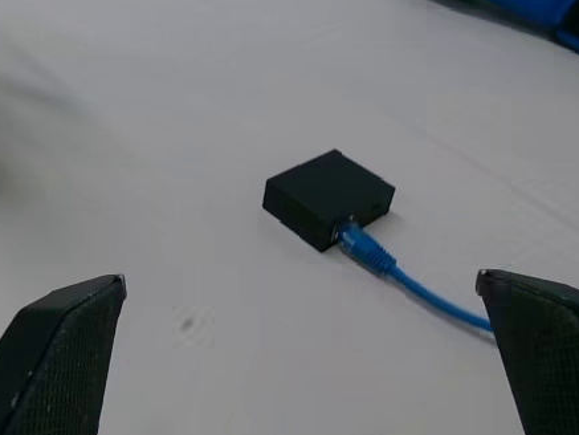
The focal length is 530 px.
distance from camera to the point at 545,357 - 83 millimeters.
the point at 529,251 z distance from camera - 306 millimeters.
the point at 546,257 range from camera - 304 millimeters.
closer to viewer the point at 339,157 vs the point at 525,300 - The point at 525,300.
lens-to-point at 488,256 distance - 297 millimeters.
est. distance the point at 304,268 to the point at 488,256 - 108 millimeters.
